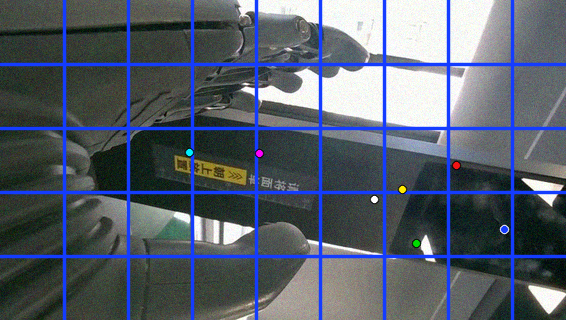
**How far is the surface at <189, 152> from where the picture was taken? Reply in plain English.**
I'd estimate 32.0 cm.

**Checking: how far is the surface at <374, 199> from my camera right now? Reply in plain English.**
30.5 cm or so.

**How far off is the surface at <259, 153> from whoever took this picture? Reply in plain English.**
30.5 cm or so.

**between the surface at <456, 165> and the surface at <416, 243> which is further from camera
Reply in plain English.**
The surface at <416, 243> is the more distant one.

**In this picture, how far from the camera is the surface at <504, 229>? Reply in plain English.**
Approximately 29.3 cm.

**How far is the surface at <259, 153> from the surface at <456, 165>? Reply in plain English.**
Approximately 19.4 cm.

